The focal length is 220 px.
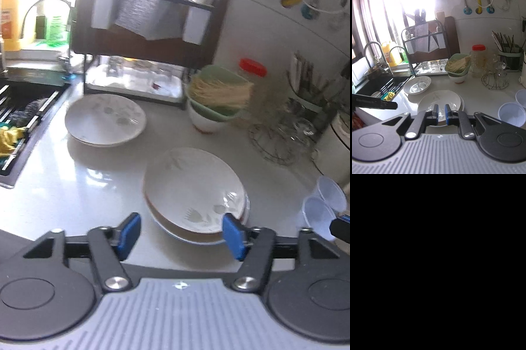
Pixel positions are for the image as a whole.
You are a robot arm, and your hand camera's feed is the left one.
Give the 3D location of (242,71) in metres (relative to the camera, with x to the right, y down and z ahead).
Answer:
(0.196, -0.306, 0.582)

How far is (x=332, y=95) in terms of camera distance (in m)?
0.636

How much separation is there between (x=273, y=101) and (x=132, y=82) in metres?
0.410

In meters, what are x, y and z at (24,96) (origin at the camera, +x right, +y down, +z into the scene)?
(-0.488, -0.246, 0.557)

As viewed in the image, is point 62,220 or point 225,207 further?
point 225,207

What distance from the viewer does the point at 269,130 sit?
2.128ft

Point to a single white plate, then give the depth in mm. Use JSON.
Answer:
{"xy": [105, 120], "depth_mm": 494}

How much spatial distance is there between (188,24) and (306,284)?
1.759 ft

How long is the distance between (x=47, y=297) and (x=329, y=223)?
1.834 feet

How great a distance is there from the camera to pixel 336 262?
0.196ft

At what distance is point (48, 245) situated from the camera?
0.083 m

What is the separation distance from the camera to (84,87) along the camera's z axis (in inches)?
20.87

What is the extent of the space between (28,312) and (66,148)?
42.8cm

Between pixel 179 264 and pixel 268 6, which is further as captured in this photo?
pixel 268 6

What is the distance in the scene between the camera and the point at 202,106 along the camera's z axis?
47.8cm

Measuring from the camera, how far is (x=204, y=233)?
330 mm

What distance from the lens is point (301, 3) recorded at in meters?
0.441

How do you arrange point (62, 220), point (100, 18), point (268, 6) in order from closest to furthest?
point (62, 220), point (100, 18), point (268, 6)
